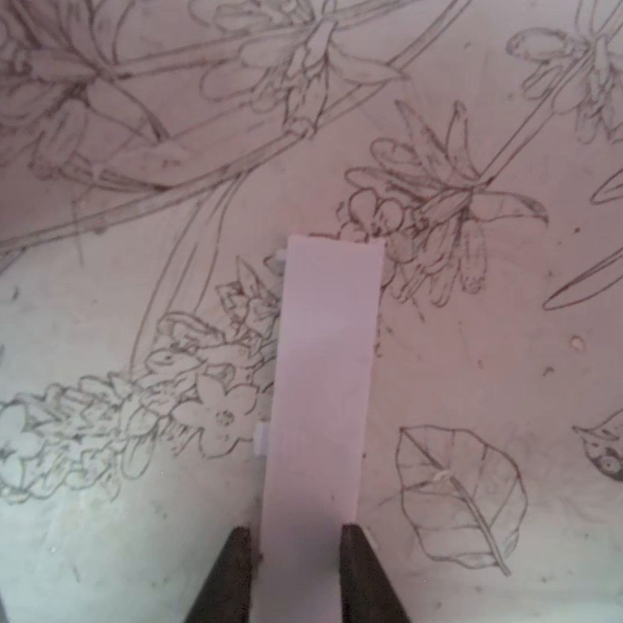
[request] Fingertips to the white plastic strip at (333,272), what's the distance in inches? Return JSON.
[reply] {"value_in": 2.6}
